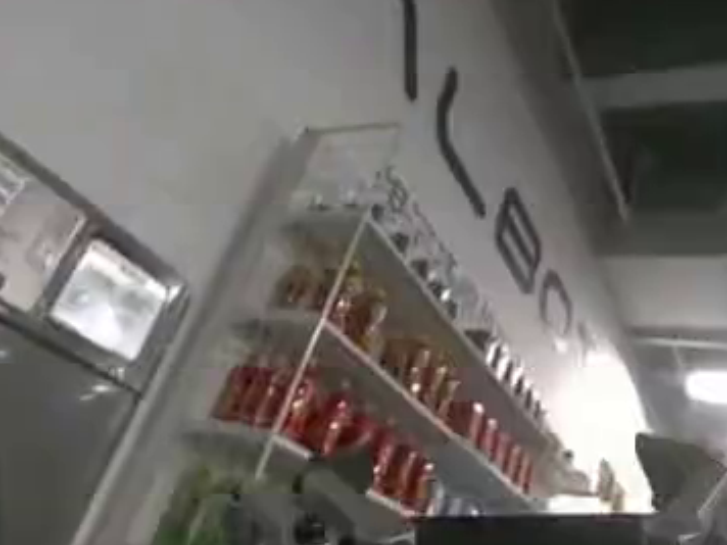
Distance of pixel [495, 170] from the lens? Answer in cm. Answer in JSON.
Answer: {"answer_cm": 377.5}
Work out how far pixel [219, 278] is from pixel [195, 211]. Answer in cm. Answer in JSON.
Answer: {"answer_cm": 20.7}
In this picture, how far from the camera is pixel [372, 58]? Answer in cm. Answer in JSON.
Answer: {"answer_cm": 275.5}
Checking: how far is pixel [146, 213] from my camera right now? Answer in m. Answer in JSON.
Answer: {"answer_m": 1.875}
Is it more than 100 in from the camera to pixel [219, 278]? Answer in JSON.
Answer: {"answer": false}
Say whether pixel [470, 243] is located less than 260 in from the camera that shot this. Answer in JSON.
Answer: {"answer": true}
